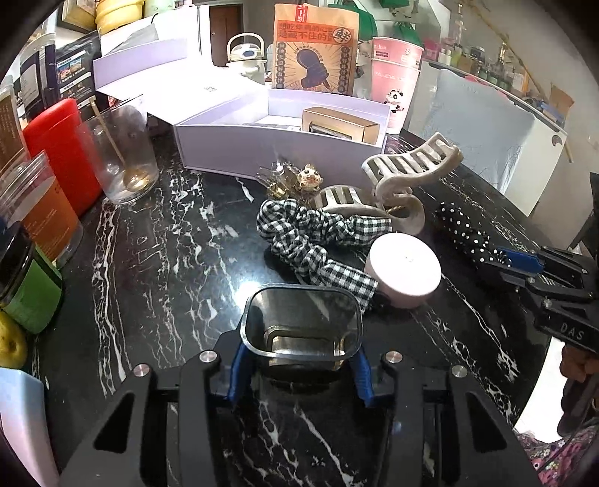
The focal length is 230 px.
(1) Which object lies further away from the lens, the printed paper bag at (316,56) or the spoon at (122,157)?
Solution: The printed paper bag.
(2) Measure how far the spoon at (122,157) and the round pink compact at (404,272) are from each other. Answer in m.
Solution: 0.261 meters.
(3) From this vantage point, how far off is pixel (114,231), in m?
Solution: 0.173 meters.
